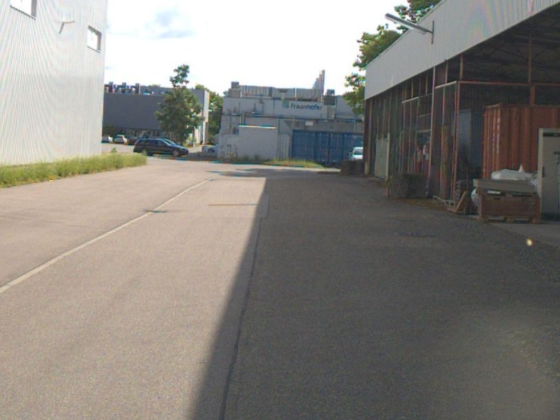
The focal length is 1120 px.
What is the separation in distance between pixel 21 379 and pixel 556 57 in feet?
126

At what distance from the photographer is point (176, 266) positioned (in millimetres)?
13871

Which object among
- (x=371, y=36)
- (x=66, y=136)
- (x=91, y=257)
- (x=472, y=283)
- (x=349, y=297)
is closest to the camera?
(x=349, y=297)

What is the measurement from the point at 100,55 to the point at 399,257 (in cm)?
4548

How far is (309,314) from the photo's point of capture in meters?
10.2

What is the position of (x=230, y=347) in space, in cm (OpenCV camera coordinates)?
(-37, 98, 846)

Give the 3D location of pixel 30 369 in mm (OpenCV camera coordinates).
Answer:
(-1700, 1037, 7602)

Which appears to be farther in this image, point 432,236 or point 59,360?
point 432,236

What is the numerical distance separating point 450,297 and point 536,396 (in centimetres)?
443

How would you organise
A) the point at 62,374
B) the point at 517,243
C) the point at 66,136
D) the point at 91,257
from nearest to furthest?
1. the point at 62,374
2. the point at 91,257
3. the point at 517,243
4. the point at 66,136

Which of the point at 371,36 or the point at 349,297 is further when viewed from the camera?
the point at 371,36

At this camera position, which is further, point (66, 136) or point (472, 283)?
point (66, 136)

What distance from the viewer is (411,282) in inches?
508

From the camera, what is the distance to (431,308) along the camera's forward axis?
1088 cm

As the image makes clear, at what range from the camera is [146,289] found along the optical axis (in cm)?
1177

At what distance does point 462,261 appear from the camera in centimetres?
1534

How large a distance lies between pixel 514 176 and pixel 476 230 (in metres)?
6.08

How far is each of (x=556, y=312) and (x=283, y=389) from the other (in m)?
4.60

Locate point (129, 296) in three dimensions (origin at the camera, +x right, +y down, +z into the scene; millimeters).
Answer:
(-1521, 834, 11272)

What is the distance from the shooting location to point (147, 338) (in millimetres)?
8817

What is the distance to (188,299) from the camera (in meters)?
11.0

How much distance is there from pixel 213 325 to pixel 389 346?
1572 millimetres

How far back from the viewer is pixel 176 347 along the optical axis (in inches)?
334
